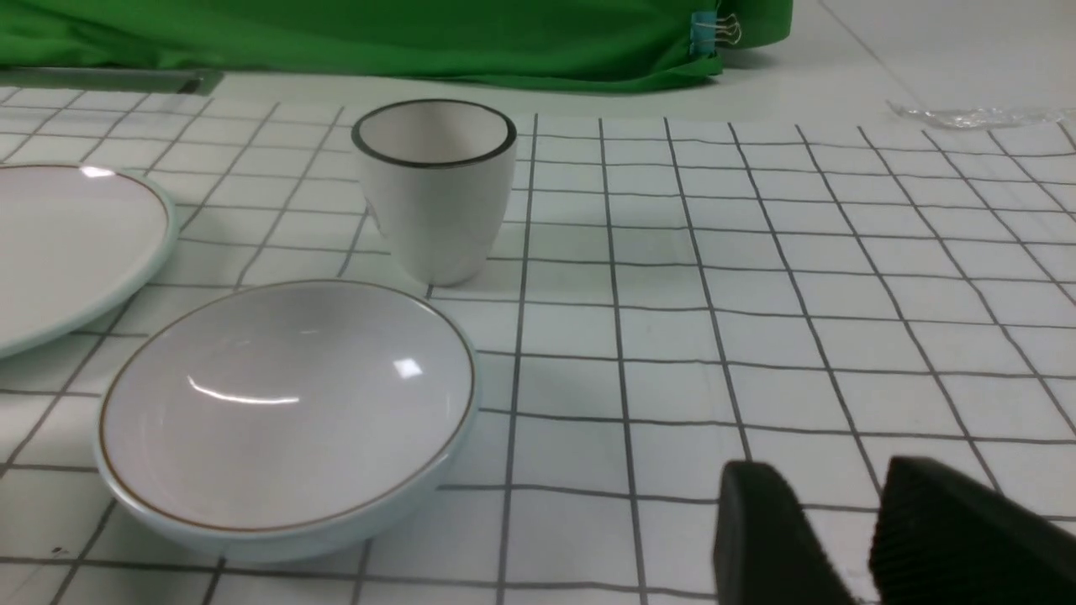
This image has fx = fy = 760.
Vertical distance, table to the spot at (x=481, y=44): 2.4 centimetres.
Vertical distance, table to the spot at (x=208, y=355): 2.6 centimetres.
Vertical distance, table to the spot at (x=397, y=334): 3.1 centimetres.
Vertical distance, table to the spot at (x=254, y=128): 0.0 centimetres.
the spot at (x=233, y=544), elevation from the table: 4.3 centimetres.
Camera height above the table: 24.1 centimetres.
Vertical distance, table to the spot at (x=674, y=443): 0.0 centimetres.
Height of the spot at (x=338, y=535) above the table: 3.6 centimetres.
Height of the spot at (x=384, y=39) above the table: 2.4 centimetres.
